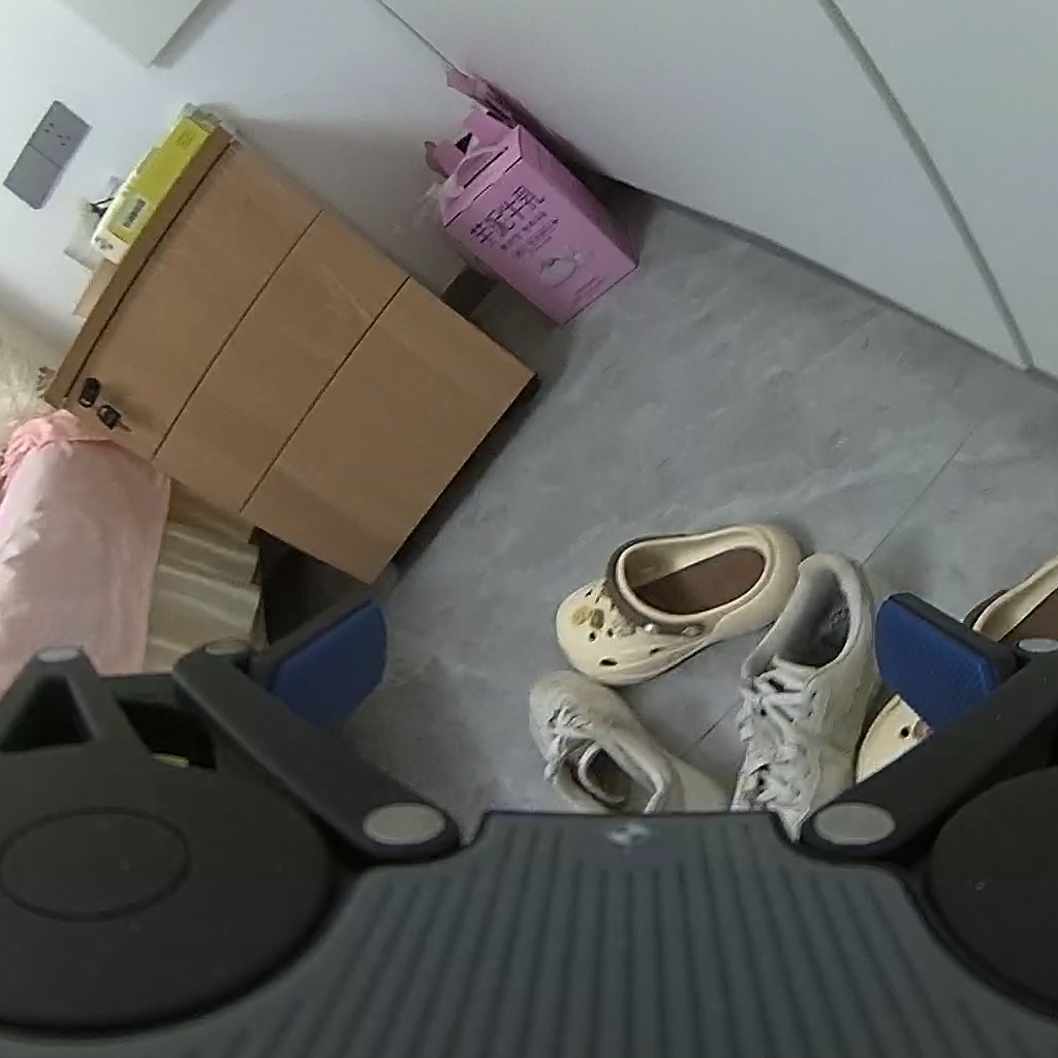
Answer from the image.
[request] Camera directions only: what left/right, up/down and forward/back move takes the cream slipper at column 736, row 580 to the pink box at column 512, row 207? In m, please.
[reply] 0.250 metres left; 0.425 metres up; 0.260 metres forward
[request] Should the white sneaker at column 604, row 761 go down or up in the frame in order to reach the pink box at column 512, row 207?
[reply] Up
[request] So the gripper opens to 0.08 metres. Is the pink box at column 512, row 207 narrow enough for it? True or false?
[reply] False
